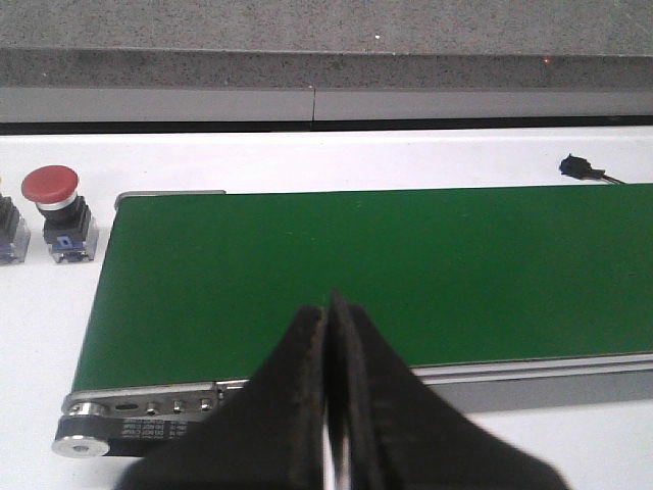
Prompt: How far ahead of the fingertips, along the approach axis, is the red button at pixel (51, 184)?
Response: Estimated 0.259 m.

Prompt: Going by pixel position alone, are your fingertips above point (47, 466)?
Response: Yes.

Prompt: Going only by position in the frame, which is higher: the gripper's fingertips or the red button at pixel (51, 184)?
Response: The red button at pixel (51, 184) is higher in the frame.

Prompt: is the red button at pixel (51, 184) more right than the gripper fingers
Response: No.

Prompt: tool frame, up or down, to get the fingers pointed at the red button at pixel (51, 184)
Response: Move down.

